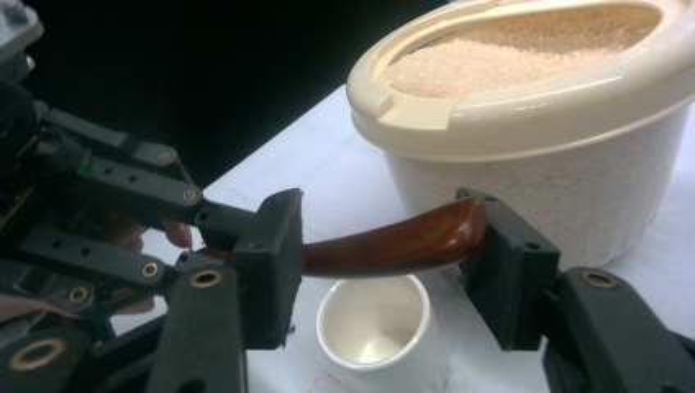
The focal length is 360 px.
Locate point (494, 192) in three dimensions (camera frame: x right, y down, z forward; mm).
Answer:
(75, -2, 182)

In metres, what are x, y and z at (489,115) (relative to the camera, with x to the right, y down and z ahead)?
(0.059, -0.033, 0.148)

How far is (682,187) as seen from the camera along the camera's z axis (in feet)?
0.854

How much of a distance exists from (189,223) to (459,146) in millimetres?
121

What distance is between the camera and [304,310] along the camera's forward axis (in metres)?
0.299

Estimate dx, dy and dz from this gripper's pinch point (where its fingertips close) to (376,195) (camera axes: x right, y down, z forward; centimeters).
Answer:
(2.3, -0.7, 27.0)

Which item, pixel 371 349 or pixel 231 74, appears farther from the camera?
pixel 231 74

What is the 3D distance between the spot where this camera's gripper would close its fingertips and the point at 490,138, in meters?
0.072

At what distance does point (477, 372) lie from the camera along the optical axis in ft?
0.704

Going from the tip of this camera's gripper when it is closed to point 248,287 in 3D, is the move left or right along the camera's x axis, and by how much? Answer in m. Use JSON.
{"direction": "left", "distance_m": 0.029}

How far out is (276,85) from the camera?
1298 mm

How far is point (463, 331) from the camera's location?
0.237 metres

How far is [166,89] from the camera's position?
3.460 feet

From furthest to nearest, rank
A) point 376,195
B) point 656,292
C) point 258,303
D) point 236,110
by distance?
1. point 236,110
2. point 376,195
3. point 656,292
4. point 258,303

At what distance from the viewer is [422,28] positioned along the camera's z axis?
277 millimetres

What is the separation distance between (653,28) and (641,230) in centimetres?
11.1

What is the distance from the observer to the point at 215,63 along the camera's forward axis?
1.134 m

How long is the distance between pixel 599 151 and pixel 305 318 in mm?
232

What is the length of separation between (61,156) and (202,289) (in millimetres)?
114

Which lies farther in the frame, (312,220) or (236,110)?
(236,110)

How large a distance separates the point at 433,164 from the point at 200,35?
44.35 inches

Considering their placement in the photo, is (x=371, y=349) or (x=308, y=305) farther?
(x=308, y=305)

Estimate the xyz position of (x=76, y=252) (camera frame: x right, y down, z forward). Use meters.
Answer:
(-0.094, 0.020, 0.123)

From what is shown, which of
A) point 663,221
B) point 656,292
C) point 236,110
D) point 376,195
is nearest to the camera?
point 656,292

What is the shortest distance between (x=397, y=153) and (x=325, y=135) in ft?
1.160

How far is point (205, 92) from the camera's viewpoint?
3.728 feet

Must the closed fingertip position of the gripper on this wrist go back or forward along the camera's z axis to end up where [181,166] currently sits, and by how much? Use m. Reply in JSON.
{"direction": "forward", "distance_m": 0.040}
